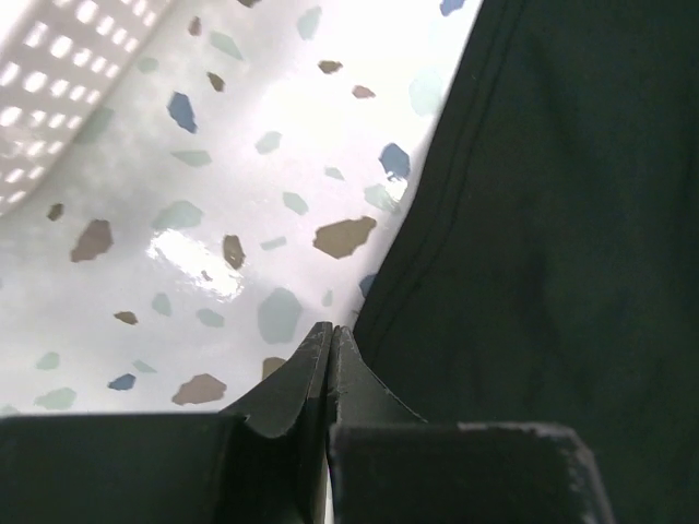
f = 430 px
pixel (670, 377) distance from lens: 190 mm
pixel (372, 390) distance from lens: 89 mm
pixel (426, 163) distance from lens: 174 mm
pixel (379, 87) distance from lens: 171 mm
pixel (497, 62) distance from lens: 173 mm
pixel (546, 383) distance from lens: 186 mm
